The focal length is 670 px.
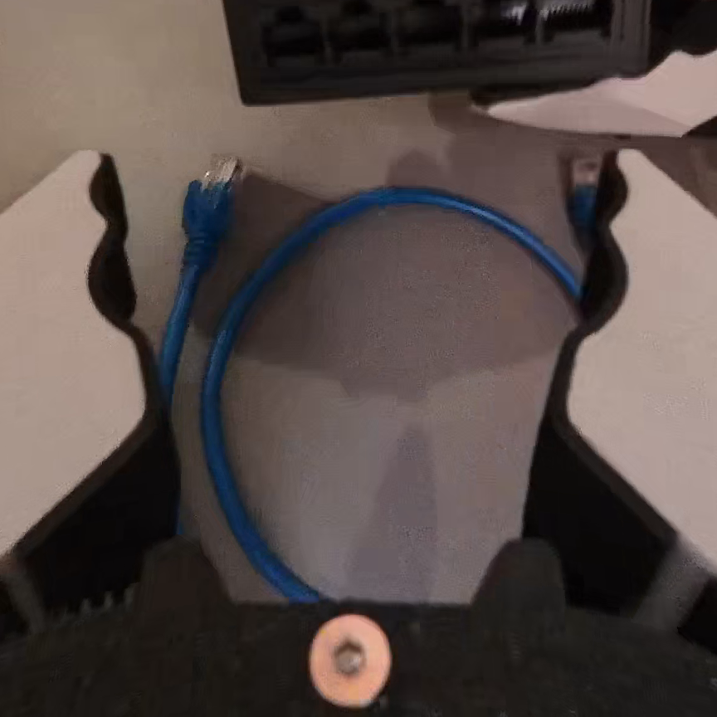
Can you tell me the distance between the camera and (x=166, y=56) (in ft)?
0.74

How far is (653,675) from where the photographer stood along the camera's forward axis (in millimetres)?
55

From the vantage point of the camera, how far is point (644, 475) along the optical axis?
0.07 meters

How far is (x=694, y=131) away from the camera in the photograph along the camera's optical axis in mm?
158

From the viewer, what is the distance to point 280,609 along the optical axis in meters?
0.06

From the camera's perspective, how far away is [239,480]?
0.752 ft

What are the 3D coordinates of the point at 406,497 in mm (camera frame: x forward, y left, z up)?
(248, -17, -43)

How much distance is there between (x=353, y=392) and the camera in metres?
0.24

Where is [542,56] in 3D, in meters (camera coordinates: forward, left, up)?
(0.120, -0.036, 0.059)

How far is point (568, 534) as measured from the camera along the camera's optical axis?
0.08 metres

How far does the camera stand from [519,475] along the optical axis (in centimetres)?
26.4

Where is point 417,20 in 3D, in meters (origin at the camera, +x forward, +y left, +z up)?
(0.121, -0.012, 0.068)
